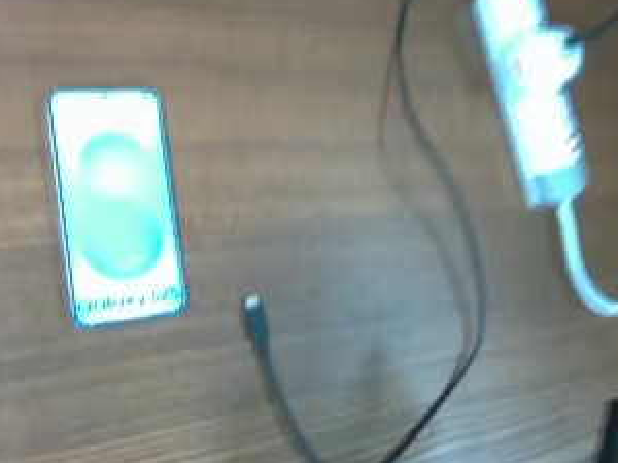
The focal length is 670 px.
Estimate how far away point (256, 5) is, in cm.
50.3
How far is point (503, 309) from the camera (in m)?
0.587
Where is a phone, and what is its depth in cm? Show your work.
Location: (104, 120)
Opposite edges: (102, 88), (129, 317)
Span in the image = √((129 - 102)² + (317 - 88)²) = 231 px
True span ≈ 14.8 cm
Distance = focal length · true span / span in the image = 670 · 14.8 / 231 = 42.9 cm
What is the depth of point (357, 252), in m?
0.519
